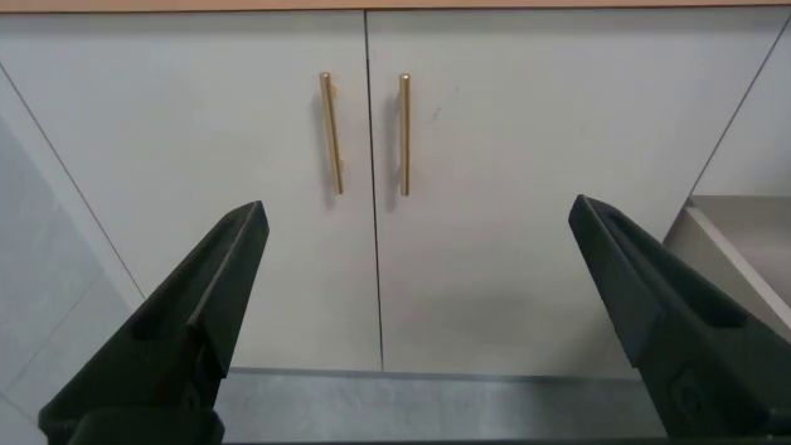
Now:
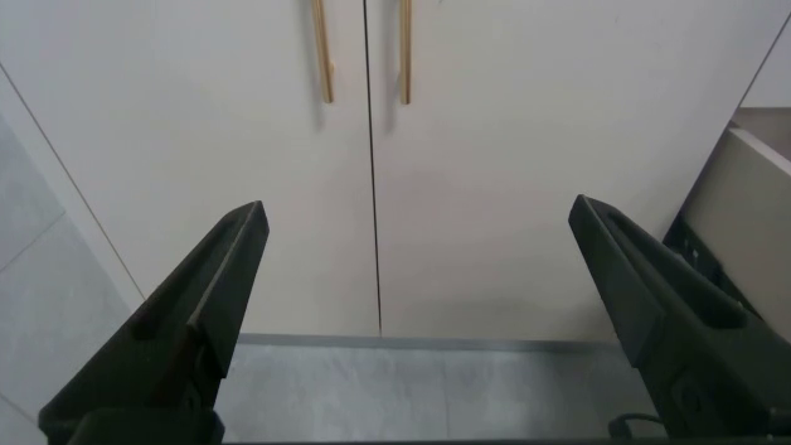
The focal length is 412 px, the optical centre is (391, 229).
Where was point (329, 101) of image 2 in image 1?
[339, 192]
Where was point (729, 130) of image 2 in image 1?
[686, 209]
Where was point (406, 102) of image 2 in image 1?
[405, 194]
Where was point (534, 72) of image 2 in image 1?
[516, 165]
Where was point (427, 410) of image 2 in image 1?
[425, 436]
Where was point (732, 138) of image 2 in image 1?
[687, 216]
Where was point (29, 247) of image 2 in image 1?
[76, 304]
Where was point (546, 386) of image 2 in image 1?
[533, 414]
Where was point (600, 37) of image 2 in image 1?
[571, 139]
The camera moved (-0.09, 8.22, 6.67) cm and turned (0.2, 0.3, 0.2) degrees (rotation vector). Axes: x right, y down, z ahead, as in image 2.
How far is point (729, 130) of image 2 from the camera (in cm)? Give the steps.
Same point in image 1: (686, 209)
Lens distortion: small
Without the rotation = (686, 209) rotated by (-0.2, -0.3, -0.2) degrees = (683, 209)
Shift in y = 209 - 130 = 79 px
Pixels from centre = 209 - 229 = -20 px
Depth = (focal length * move down - pixels from centre * move ahead) / shift = (412 * 8.22 - (-20) * 6.67) / 79 = (3386.64 - (-133.4)) / 79 = 3520.04 / 79 = 44.6 cm
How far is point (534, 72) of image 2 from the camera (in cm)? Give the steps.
Same point in image 1: (516, 165)
Lens distortion: small
Without the rotation = (516, 165) rotated by (-0.2, -0.3, -0.2) degrees = (513, 166)
Shift in y = 166 - 72 = 94 px
Pixels from centre = 166 - 229 = -63 px
Depth = (focal length * move down - pixels from centre * move ahead) / shift = (412 * 8.22 - (-63) * 6.67) / 94 = (3386.64 - (-420.21)) / 94 = 3806.85 / 94 = 40.5 cm
